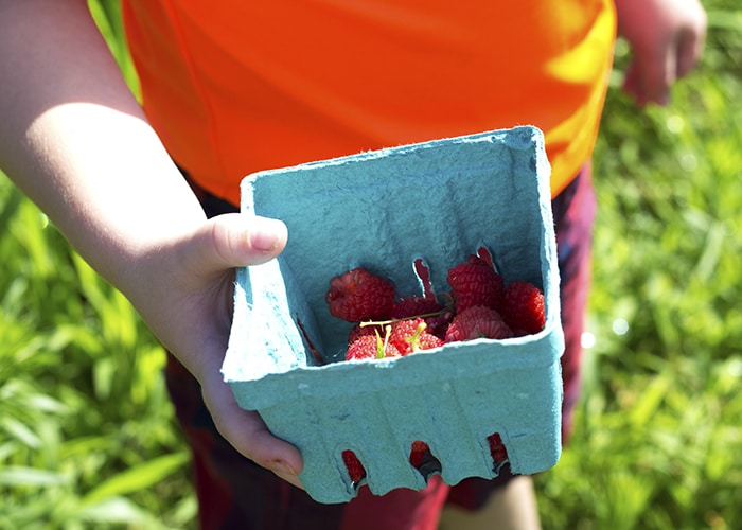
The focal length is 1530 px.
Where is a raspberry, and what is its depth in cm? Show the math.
Location: (360, 296)
Edge pixels: (325, 295), (393, 298)
Span in pixels = sqrt((393 - 325)**2 + (298 - 295)**2) = 68 px
Physical span ~ 2.4 cm
Depth = focal length * physical span / span in pixels = 1530 * 2.4 / 68 = 54.0 cm
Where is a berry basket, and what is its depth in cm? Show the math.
Location: (388, 244)
Edge pixels: (350, 498), (442, 139)
Span in pixels = sqrt((442 - 350)**2 + (498 - 139)**2) = 371 px
Physical span ~ 12.2 cm
Depth = focal length * physical span / span in pixels = 1530 * 12.2 / 371 = 50.3 cm
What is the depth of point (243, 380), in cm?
45.8
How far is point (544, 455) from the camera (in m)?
0.496
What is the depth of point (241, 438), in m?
0.499
